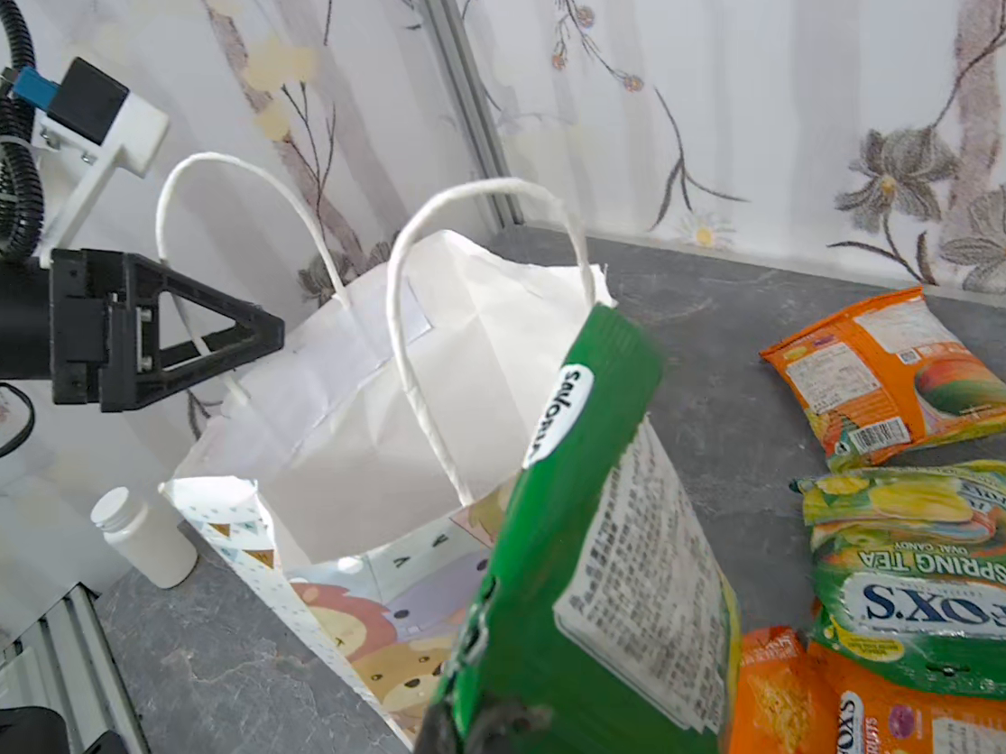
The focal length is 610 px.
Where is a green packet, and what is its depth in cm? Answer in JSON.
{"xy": [956, 608], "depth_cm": 33.6}
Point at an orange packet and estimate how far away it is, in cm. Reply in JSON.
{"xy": [890, 387], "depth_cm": 45.7}
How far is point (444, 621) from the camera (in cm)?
25.1
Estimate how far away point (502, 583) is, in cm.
9.7
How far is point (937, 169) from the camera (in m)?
0.524
